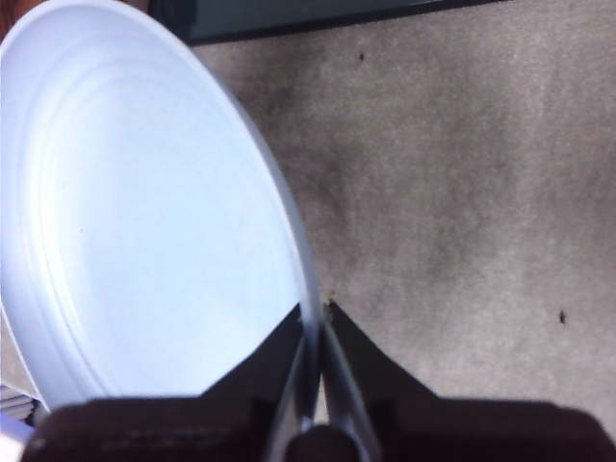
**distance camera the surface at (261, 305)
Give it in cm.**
The camera is 15.6cm from the surface at (261, 305).

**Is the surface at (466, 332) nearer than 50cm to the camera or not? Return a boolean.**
True

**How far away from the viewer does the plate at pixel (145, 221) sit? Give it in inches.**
7.3in, roughly.

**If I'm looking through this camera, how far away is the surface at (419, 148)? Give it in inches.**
9.0in from the camera.

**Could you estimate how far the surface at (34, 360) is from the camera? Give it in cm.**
Estimated at 21.4cm.

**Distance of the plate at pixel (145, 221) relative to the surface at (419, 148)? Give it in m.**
Estimated: 0.139m.

